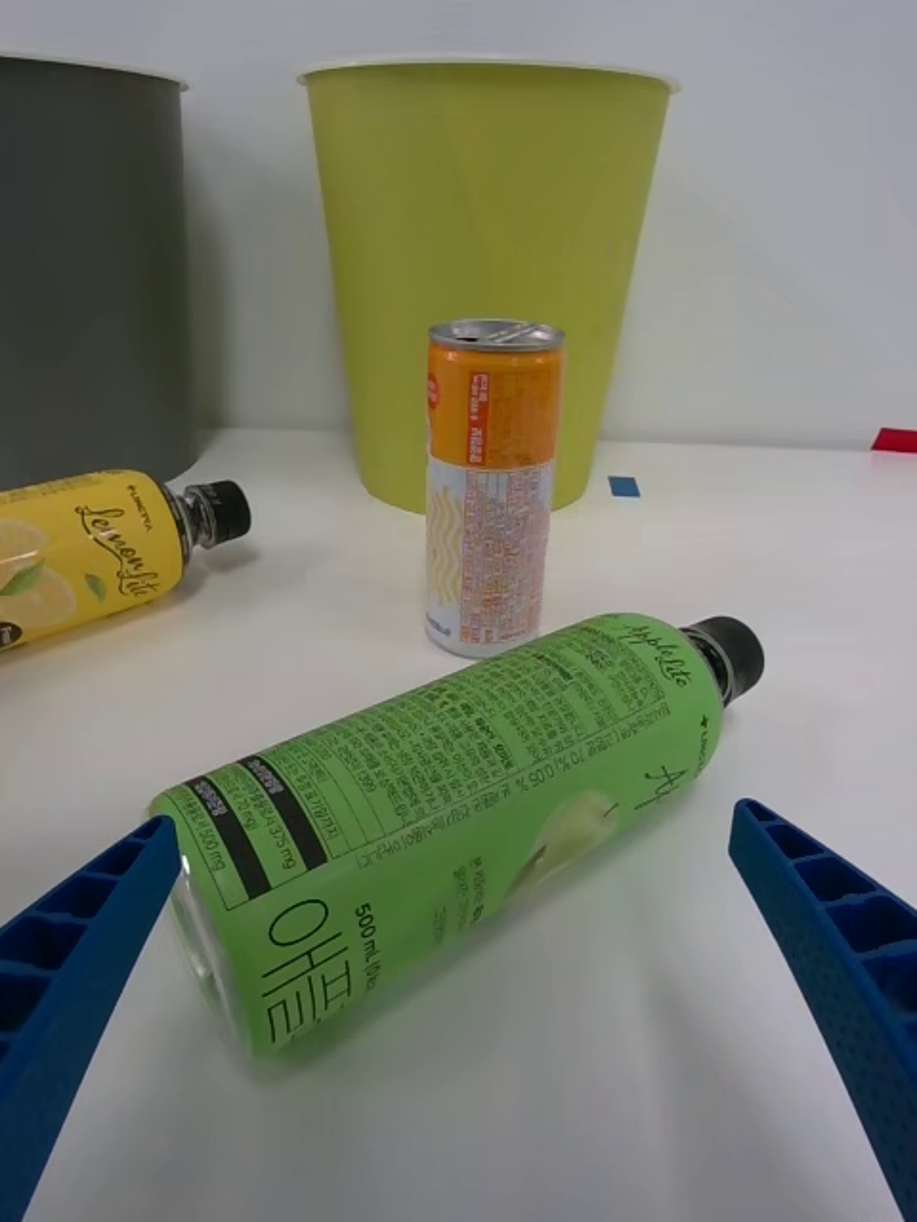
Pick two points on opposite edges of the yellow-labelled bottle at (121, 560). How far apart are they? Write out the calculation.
Physical span ≈ 6.3 cm
Edge pixels: (104, 473), (131, 609)
Span in pixels = √((131 - 104)² + (609 - 473)²) = 139 px
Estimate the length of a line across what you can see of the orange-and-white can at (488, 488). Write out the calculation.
Physical span ≈ 5.0 cm
Edge pixels: (426, 488), (552, 490)
Span in pixels = √((552 - 426)² + (490 - 488)²) = 126 px
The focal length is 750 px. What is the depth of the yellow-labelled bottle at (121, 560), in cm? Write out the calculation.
Depth = focal length · physical span / span in pixels = 750 · 6.3 / 139 = 34.0 cm
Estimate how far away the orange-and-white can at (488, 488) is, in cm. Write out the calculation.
Depth = focal length · physical span / span in pixels = 750 · 5.0 / 126 = 29.8 cm
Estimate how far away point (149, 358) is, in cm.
46.0
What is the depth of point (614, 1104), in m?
0.172
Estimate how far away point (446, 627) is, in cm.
32.5
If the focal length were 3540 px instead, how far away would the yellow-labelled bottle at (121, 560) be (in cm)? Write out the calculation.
Depth = focal length · physical span / span in pixels = 3540 · 6.3 / 139 = 160.4 cm
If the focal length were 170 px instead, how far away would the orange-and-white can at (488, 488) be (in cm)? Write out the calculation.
Depth = focal length · physical span / span in pixels = 170 · 5.0 / 126 = 6.7 cm
